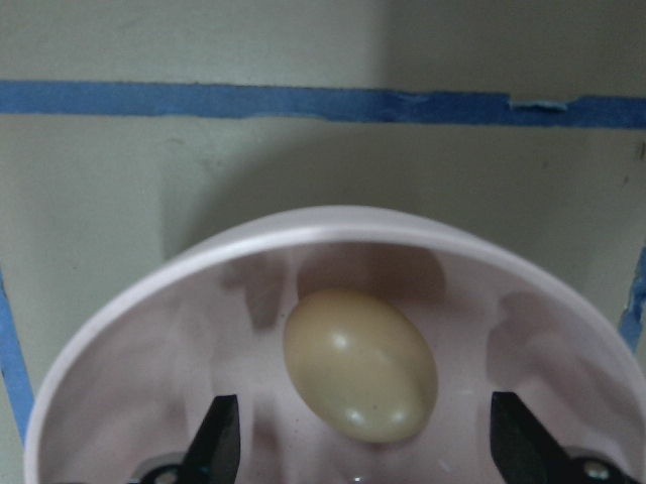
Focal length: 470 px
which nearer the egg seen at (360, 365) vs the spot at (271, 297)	The egg seen at (360, 365)
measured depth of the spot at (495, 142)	15.1 cm
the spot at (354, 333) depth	13.6 cm
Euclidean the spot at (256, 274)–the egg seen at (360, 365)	4.6 cm
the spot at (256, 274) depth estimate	15.6 cm
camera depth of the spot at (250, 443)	17.9 cm
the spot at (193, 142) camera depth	14.8 cm
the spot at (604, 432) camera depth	11.9 cm
